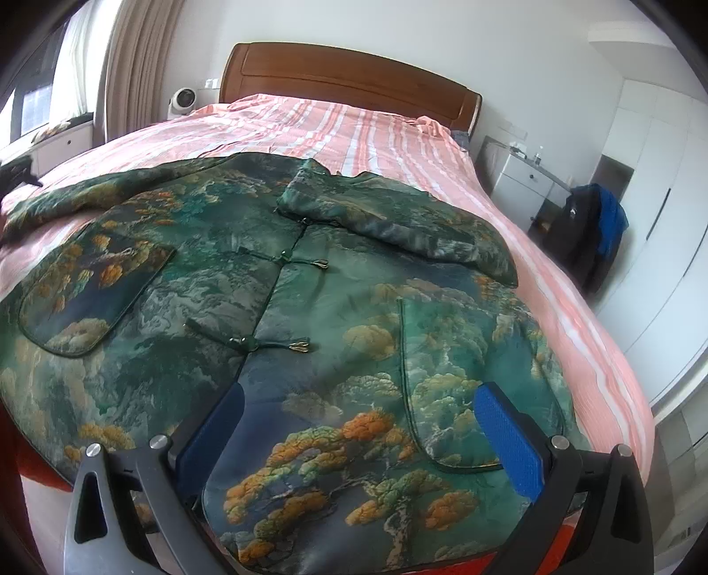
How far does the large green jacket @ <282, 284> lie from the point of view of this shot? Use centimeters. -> I'd say 20.5 centimeters.
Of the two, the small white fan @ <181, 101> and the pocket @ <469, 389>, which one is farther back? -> Looks like the small white fan.
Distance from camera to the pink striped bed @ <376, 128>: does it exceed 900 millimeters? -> Yes
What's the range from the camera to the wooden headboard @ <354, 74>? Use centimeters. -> The depth is 132.3 centimeters.
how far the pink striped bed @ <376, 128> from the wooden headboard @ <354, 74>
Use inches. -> Roughly 20.7 inches in a straight line.
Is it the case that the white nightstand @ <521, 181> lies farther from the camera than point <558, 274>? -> Yes
